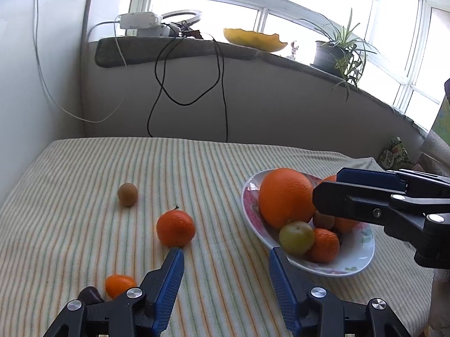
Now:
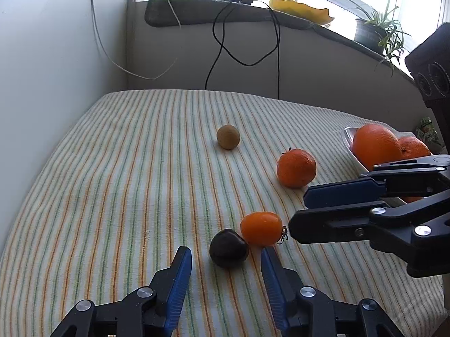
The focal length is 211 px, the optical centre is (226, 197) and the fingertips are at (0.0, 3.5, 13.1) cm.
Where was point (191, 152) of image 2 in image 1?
[94, 211]
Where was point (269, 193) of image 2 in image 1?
[145, 252]
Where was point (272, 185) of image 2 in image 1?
[153, 244]
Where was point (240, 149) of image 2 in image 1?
[138, 206]
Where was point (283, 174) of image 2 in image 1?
[160, 234]
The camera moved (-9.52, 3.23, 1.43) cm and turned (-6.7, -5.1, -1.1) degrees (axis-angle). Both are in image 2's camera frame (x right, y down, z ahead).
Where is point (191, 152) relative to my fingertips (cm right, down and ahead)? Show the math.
Same point in image 1: (94, 211)
Lens distortion: too large to triangulate
Depth by eye ~ 20.2 cm
Right of the camera = (x - centre x) * depth / focal length = (191 - 226) * 20.2 / 211 = -3.4 cm
Down from the camera = (y - centre y) * depth / focal length = (152 - 197) * 20.2 / 211 = -4.3 cm
From the fingertips = (right, down, depth) - fingertips = (-3.4, -4.3, 20.2) - (0.0, 3.5, 13.1) = (-3.4, -7.8, 7.1) cm
Is that point where the fingertips would close? no
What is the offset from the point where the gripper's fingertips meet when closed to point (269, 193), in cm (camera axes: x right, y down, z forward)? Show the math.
Same point in image 1: (145, 252)
Lens distortion: small
Without the rotation = (145, 252) rotated by (6.7, 5.1, 1.1) degrees = (167, 224)
Disparity in x = 167 - 269 = -102 px
Pixels from centre = 167 - 226 = -59 px
Depth = (focal length * move right - pixels from centre * move ahead) / disparity = (211 * (-9.52) - (-59) * 1.43) / (-102) = (-2008.72 - (-84.37)) / (-102) = -1924.35 / (-102) = 18.9 cm
Right of the camera = (x - centre x) * depth / focal length = (269 - 226) * 18.9 / 211 = 3.9 cm
Down from the camera = (y - centre y) * depth / focal length = (193 - 197) * 18.9 / 211 = -0.4 cm
From the fingertips = (right, down, depth) - fingertips = (3.9, -0.4, 18.9) - (0.0, 3.5, 13.1) = (3.9, -3.9, 5.8) cm
Is that point where the fingertips would close? no
